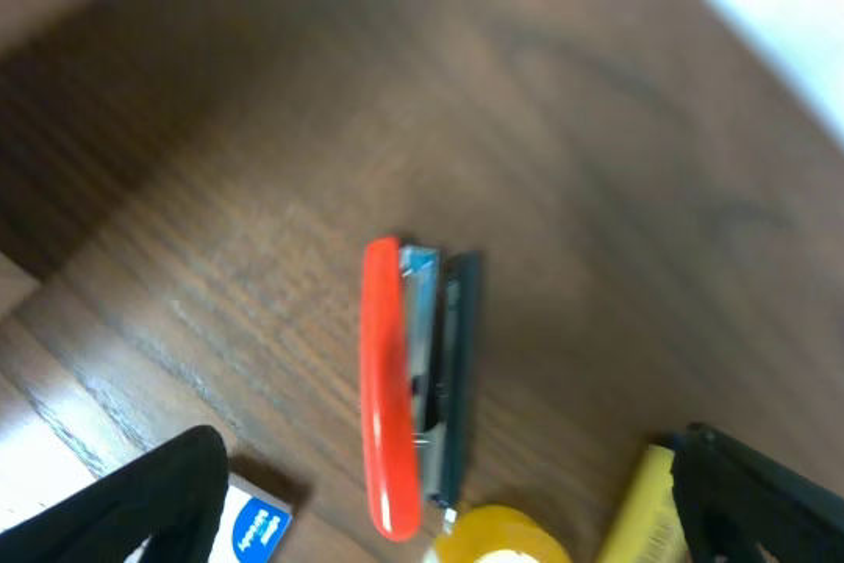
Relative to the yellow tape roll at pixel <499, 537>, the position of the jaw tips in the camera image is higher.
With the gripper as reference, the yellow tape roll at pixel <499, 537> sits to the right.
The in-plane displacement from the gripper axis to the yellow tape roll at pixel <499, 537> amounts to 2.0 cm right and 9.1 cm down.
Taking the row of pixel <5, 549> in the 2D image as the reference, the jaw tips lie above it.
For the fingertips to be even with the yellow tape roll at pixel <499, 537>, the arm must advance 5.7 cm.
